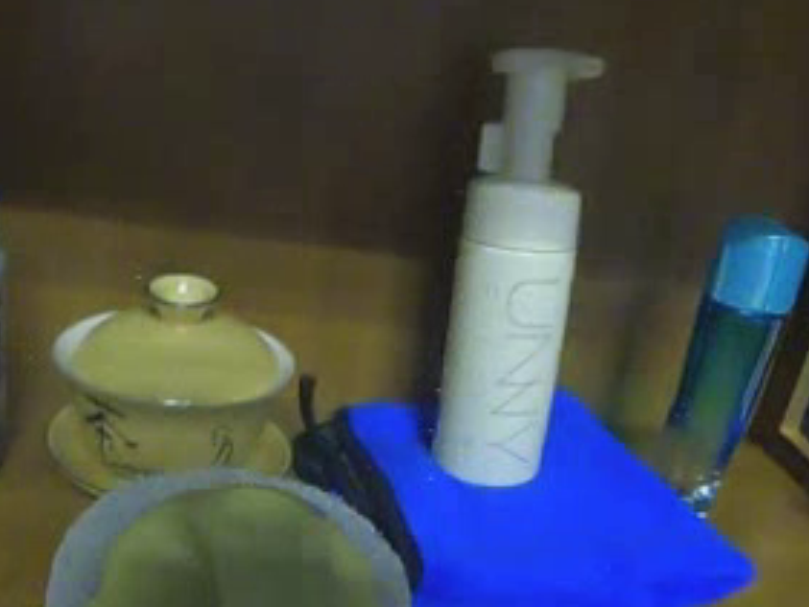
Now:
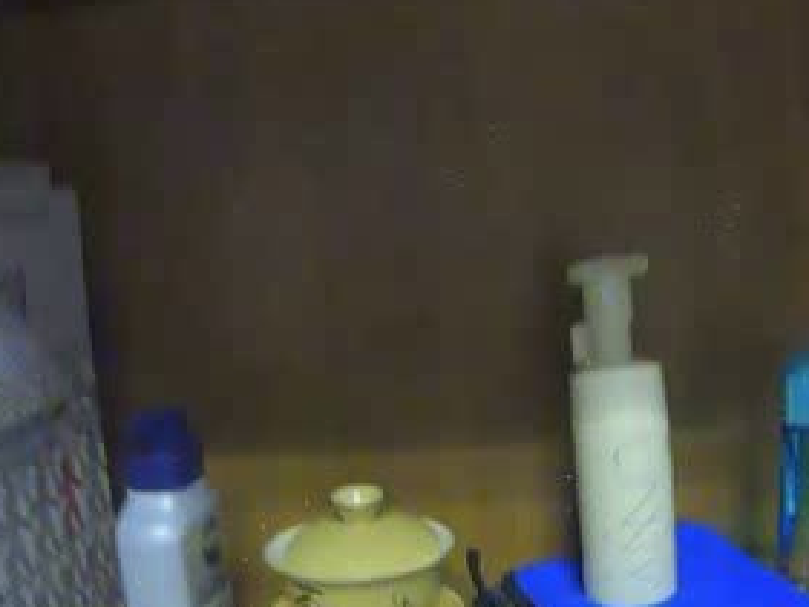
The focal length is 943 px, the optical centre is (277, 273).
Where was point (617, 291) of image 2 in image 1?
[550, 94]
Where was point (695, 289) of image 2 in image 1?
[614, 122]
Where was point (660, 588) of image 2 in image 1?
[522, 467]
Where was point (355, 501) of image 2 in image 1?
[179, 296]
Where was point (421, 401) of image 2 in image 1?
[279, 182]
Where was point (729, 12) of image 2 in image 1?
out of view
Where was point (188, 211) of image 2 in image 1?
out of view
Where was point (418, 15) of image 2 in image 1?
out of view
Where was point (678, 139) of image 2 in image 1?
out of view
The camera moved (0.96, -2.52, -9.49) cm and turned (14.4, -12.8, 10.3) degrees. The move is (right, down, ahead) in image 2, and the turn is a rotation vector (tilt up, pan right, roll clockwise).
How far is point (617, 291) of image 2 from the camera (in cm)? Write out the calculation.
Same point in image 1: (550, 94)
Lens distortion: too large to triangulate
Estimated depth: about 39.2 cm
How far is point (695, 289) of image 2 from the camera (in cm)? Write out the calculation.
Same point in image 1: (614, 122)
Lens distortion: too large to triangulate
Estimated depth: about 45.1 cm
